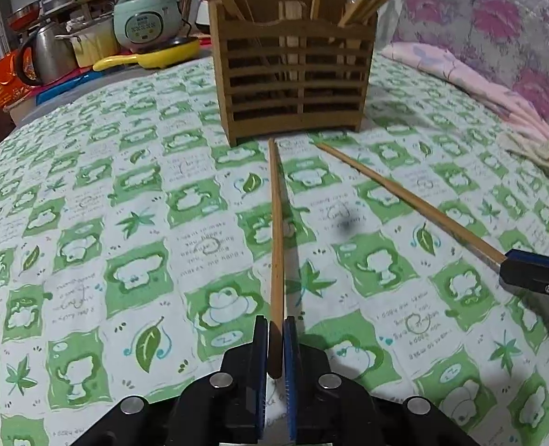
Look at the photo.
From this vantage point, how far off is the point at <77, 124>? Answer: 13.3 in.
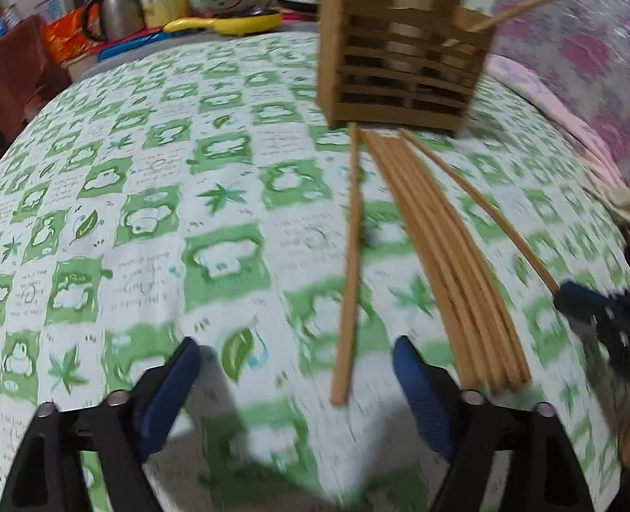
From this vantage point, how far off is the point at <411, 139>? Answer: 8.9 in.
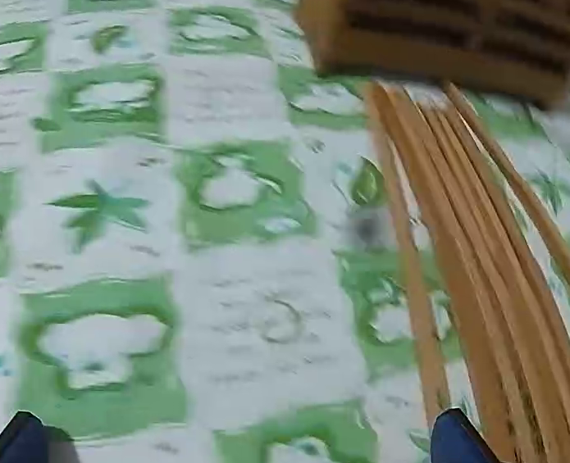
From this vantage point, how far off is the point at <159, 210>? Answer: 6.0 in.
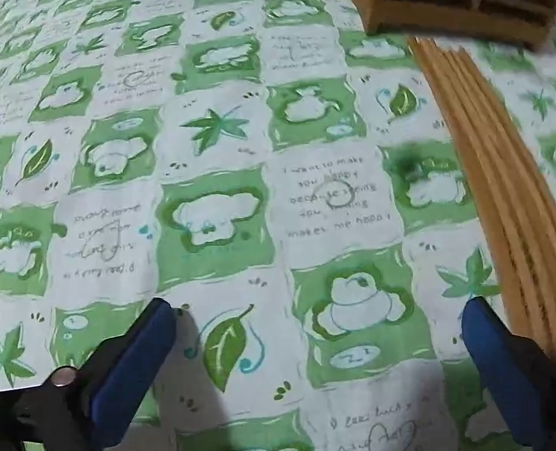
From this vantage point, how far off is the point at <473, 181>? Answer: 5.4 in.
